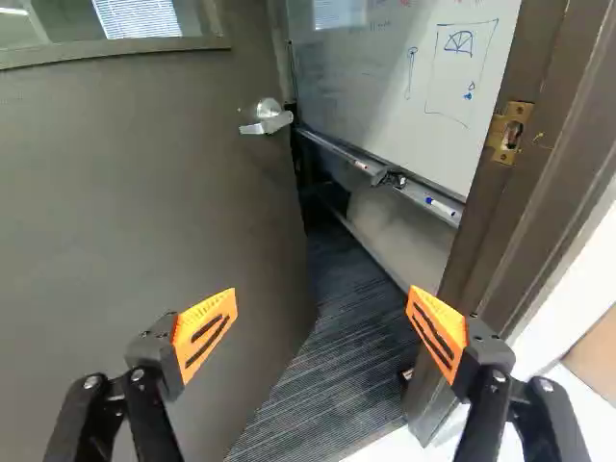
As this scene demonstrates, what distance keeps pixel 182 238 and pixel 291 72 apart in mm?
1873

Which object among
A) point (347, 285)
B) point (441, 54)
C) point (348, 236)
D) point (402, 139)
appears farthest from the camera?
point (348, 236)

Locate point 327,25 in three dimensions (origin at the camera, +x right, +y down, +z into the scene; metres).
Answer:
(0.058, -1.095, 1.150)

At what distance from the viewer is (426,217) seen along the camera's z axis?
1048 mm

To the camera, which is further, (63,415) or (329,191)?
(329,191)

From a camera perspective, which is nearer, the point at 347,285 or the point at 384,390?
the point at 384,390

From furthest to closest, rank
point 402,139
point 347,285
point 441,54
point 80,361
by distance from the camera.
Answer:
point 347,285
point 402,139
point 441,54
point 80,361

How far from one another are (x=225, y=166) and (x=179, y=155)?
0.107 metres

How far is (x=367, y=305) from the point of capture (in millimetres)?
1287

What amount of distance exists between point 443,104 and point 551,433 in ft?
2.729

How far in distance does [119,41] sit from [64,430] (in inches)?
18.46

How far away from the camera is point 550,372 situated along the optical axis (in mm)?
861

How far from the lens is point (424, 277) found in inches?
46.59

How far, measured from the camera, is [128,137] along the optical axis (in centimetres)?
36.0

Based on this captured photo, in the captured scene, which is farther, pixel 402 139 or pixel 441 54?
pixel 402 139

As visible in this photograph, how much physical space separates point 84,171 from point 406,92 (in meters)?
0.918

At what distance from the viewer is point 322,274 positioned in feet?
4.920

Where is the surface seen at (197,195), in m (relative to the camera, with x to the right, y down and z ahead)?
(-0.253, -0.095, 0.488)

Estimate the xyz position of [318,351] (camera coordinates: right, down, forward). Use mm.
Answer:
(8, 534, 1098)

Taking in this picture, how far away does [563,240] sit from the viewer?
0.820 feet

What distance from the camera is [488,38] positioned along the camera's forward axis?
0.519m

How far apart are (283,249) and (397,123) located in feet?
2.187

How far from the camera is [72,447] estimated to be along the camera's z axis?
75 millimetres
